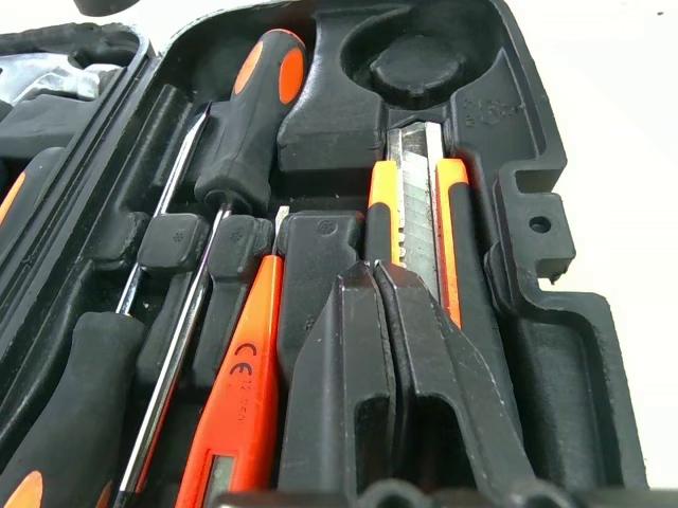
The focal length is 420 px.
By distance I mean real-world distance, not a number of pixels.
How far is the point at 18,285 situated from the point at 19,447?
1.67 inches

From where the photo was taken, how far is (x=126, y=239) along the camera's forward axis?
0.123 metres

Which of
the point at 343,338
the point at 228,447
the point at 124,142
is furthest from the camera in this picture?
the point at 124,142

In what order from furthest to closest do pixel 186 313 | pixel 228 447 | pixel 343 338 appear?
pixel 186 313
pixel 228 447
pixel 343 338

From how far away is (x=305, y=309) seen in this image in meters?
0.102

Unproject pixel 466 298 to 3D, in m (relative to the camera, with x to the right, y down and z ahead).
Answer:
(0.031, 0.010, 0.101)

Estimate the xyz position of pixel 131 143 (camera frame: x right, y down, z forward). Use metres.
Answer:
(-0.072, -0.040, 0.144)

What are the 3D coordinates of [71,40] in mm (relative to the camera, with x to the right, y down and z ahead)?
(-122, -99, 187)

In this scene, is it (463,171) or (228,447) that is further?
(463,171)

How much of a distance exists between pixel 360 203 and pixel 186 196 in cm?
5.8

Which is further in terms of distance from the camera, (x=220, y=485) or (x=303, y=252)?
(x=303, y=252)

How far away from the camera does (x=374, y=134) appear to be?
0.436ft

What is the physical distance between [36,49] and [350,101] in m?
0.157

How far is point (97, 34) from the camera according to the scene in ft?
0.609

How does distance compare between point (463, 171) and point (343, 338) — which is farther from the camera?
point (463, 171)

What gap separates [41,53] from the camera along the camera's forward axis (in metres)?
0.186

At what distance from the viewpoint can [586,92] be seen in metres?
0.160

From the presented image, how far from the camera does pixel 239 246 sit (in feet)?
0.377

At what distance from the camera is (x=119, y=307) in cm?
11.7

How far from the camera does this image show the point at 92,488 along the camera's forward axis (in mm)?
87

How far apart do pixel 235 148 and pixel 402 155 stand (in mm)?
53

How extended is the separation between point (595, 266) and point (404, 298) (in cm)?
7.6

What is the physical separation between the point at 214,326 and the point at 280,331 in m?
0.018
